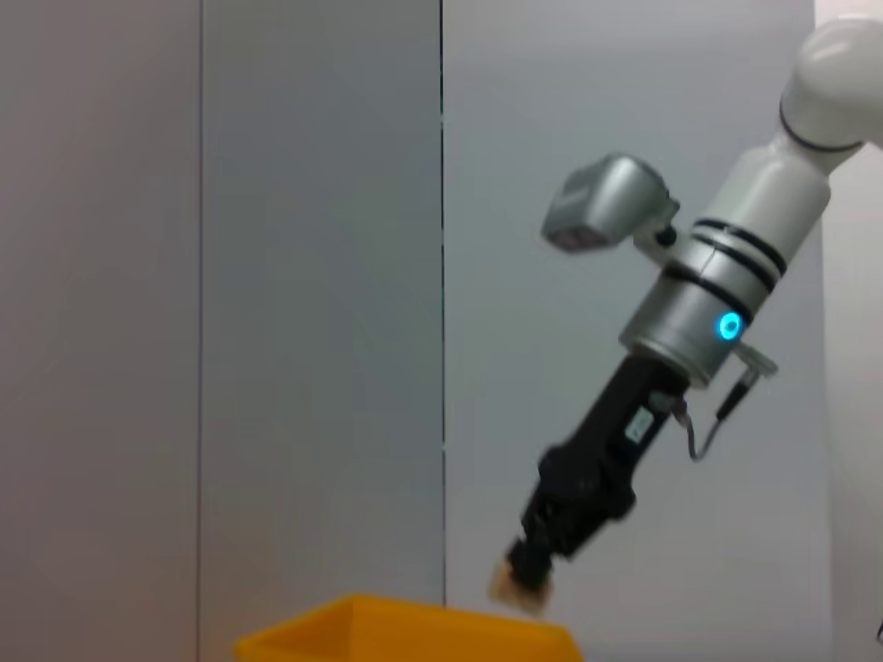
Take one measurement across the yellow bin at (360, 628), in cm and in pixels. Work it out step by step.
Physical size ≈ 20.6 cm
Edges: (269, 628), (564, 628)
Apparent size = 564 − 269 = 295 px
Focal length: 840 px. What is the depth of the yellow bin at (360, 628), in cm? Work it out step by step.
Depth = focal length × physical size / apparent size = 840 × 20.6 / 295 = 58.7 cm
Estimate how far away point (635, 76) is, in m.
0.88
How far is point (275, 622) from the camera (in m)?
0.69
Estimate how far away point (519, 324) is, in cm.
92.8
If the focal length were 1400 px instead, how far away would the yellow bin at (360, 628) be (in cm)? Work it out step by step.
Depth = focal length × physical size / apparent size = 1400 × 20.6 / 295 = 97.8 cm
